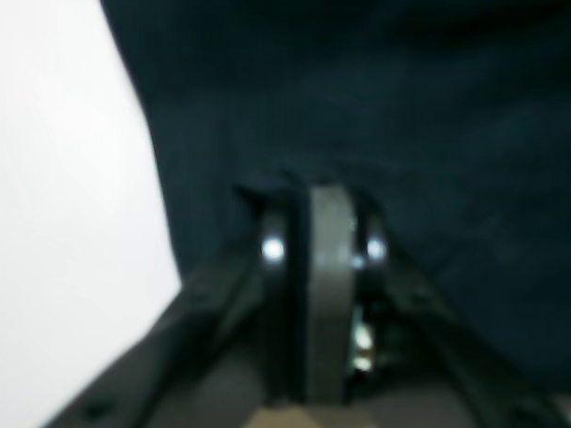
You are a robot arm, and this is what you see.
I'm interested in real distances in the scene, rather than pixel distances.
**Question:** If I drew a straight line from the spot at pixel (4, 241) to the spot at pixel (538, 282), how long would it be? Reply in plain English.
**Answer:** The real-world distance between the spot at pixel (4, 241) and the spot at pixel (538, 282) is approximately 0.150 m.

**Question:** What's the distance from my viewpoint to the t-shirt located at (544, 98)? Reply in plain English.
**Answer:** The distance between the lens and the t-shirt located at (544, 98) is 0.127 m.

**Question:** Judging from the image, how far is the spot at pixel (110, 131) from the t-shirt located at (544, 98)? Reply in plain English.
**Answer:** From the spot at pixel (110, 131) to the t-shirt located at (544, 98) it is 0.118 m.

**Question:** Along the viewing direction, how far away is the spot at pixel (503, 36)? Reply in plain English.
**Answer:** The depth of the spot at pixel (503, 36) is 0.129 m.

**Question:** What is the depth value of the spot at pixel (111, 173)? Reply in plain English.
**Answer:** The depth of the spot at pixel (111, 173) is 0.150 m.

